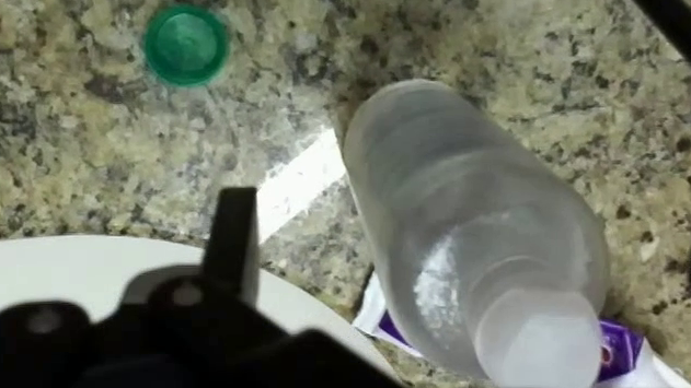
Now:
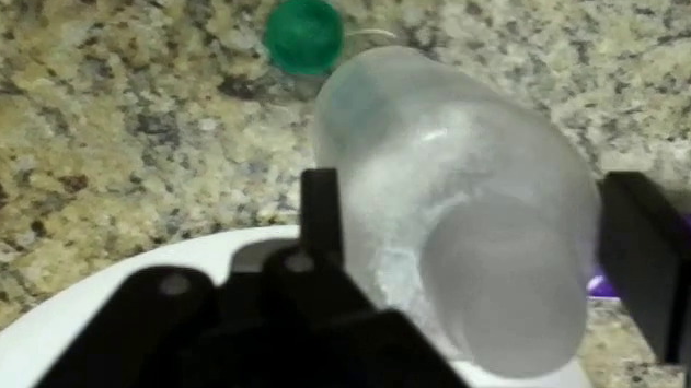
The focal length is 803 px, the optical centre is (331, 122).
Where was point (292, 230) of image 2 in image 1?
[146, 246]
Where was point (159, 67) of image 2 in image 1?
[23, 53]
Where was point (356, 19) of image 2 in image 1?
[244, 36]
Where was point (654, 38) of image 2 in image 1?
[549, 106]
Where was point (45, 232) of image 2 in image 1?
out of view
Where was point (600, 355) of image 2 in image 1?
out of view
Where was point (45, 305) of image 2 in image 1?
out of view
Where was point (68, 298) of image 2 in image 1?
out of view
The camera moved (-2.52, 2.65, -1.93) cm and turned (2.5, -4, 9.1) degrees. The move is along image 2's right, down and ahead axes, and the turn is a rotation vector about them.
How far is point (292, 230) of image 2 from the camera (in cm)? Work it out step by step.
Same point in image 1: (146, 246)
Lens distortion: small
With the camera's turn undone = (146, 246) rotated by (-2.5, 4, -9.1) degrees = (227, 303)
Parallax in y = 303 − 230 = 73 px
Pixels from centre = 303 − 122 = 181 px
Depth = (focal length × move down − pixels from centre × move ahead) / parallax = (803 × 2.65 − 181 × (-1.93)) / 73 = (2127.95 − (-349.33)) / 73 = 2477.28 / 73 = 33.9 cm
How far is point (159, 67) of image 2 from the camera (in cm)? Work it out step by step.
Same point in image 1: (23, 53)
Lens distortion: small
With the camera's turn undone = (23, 53) rotated by (-2.5, 4, -9.1) degrees = (82, 133)
Parallax in x = 82 − 159 = -77 px
Pixels from centre = 82 − 331 = -249 px
Depth = (focal length × move right − pixels from centre × move ahead) / parallax = (803 × (-2.52) − (-249) × (-1.93)) / (-77) = (-2023.56 − 480.57) / (-77) = -2504.13 / (-77) = 32.5 cm
